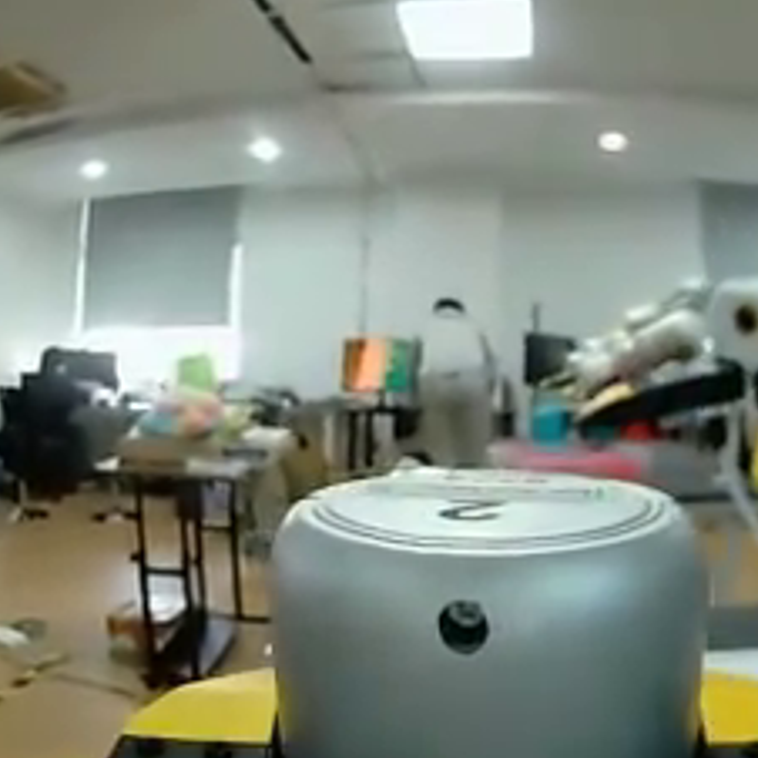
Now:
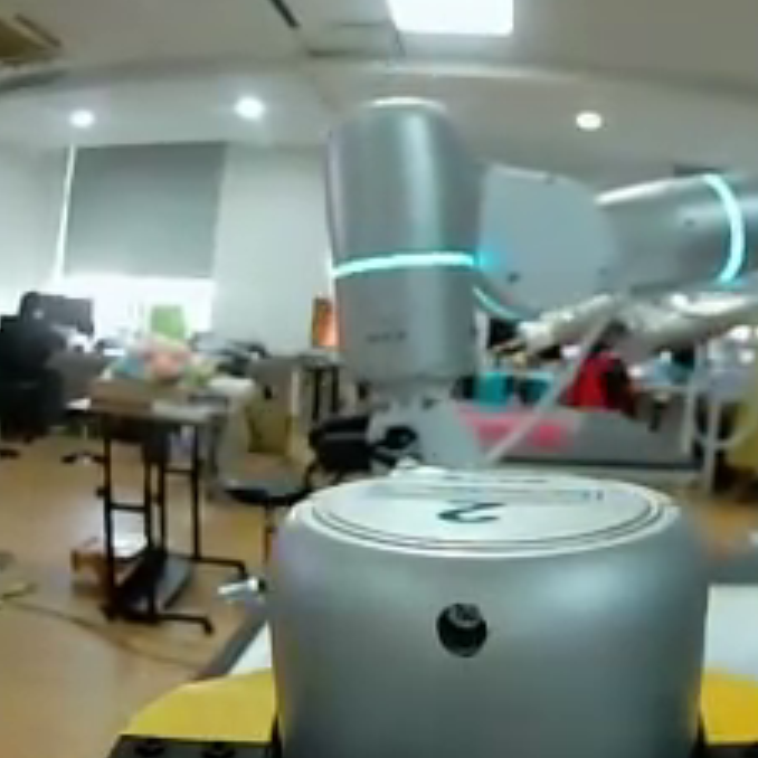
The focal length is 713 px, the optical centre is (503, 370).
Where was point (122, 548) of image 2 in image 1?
[160, 611]
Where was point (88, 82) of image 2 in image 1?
[98, 129]
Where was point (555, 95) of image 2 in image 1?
[576, 117]
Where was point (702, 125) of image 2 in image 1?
[725, 139]
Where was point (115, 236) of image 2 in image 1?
[136, 287]
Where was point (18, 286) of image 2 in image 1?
[38, 343]
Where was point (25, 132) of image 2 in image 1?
[36, 185]
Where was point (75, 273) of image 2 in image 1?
[96, 327]
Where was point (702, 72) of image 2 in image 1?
[726, 83]
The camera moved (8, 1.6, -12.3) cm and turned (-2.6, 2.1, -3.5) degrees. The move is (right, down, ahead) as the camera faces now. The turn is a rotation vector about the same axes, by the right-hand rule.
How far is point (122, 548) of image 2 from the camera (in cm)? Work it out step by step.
Match in image 1: (160, 611)
Lens distortion: too large to triangulate
Estimated depth ≈ 238.1 cm
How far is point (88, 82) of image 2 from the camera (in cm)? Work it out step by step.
Match in image 1: (98, 129)
Lens distortion: too large to triangulate
Estimated depth ≈ 374.7 cm
